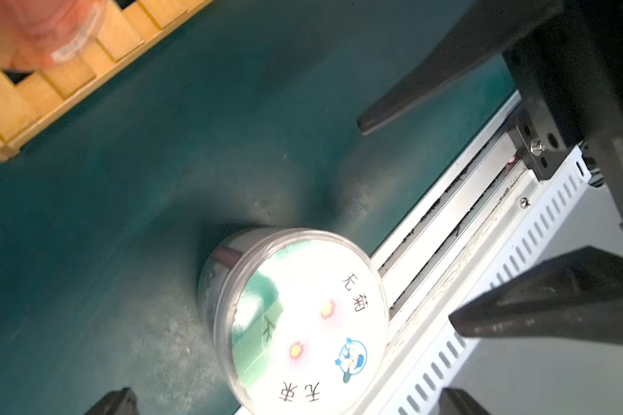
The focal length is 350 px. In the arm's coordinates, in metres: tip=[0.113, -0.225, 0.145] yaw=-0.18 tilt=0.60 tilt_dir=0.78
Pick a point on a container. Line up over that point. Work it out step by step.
Container: at (291, 298)
Spot straight below the gripper: (239, 332)
Error right in the image ≈ 0.022 m
Error up in the image ≈ 0.011 m
Image right, in the arm's axes = (cos(yaw), sin(yaw)) = (cos(-0.18), sin(-0.18)) = (0.984, -0.179)
Image up, in the arm's axes = (-sin(yaw), cos(yaw)) = (0.179, 0.984)
Move = error right · image right + error up · image up = 0.022 · (0.984, -0.179) + 0.011 · (0.179, 0.984) = (0.024, 0.007) m
New position = tip + move = (0.113, -0.225) + (0.024, 0.007) = (0.137, -0.218) m
Distance to move = √(0.024² + 0.007²) = 0.025 m
Lined up already (within 0.02 m)? 0.025 ≥ 0.02, so no
